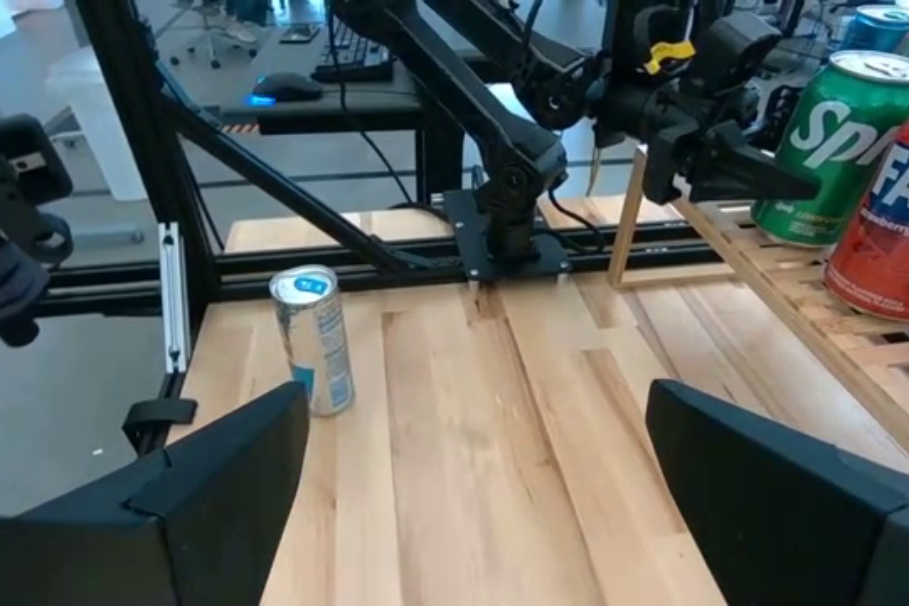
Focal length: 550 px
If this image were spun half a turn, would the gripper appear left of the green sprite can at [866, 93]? no
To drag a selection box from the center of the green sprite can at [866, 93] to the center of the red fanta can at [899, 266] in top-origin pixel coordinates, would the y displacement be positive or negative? positive
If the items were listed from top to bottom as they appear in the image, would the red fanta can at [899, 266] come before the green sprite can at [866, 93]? no
